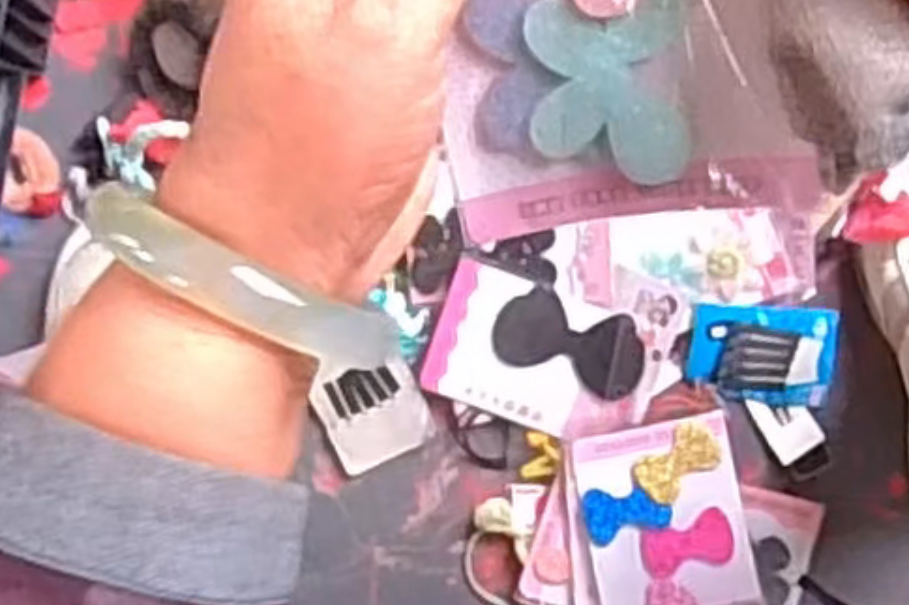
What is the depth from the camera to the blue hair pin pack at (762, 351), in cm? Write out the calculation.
Edge pixels: (685, 356), (838, 356)
Real span across the view ~ 9.4 cm
Apparent span = 838 - 685 = 153 px
Focal length ~ 1260 px
Distance = focal length * real span / apparent span = 1260 * 9.4 / 153 = 77.4 cm
